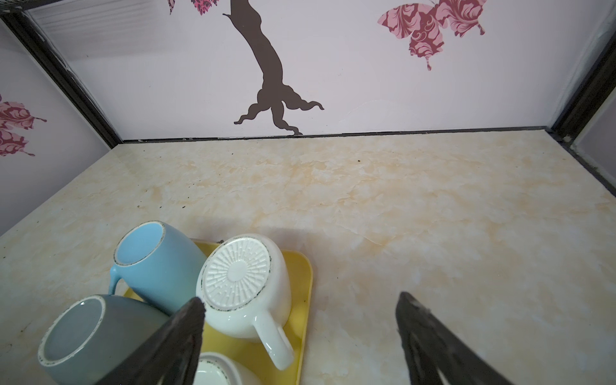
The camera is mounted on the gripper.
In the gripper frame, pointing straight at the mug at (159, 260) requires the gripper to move down.
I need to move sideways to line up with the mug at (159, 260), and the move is 0.154 m left.
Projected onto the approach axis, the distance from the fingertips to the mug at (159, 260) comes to 0.119 m.
